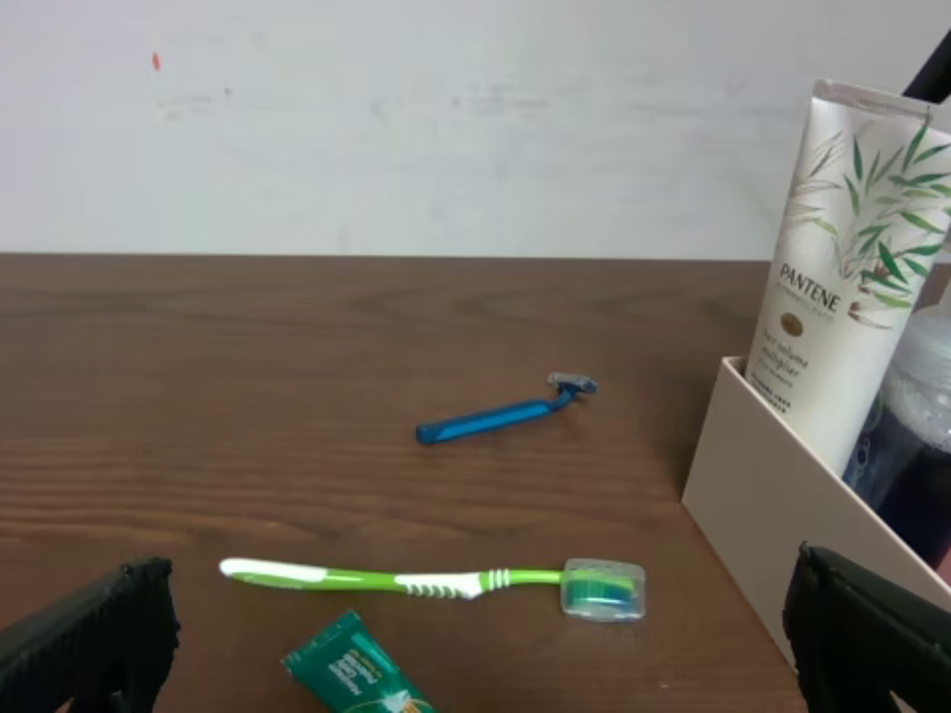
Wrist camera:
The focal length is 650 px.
**If the hand keeps moving straight where it points, how far until the fingertips are level with the green tube seen at column 341, row 664 (cm)? Return JSON.**
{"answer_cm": 10.1}

**For alignment with the green tube seen at column 341, row 664, is a rightward move of the end effector required? Return JSON.**
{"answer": false}

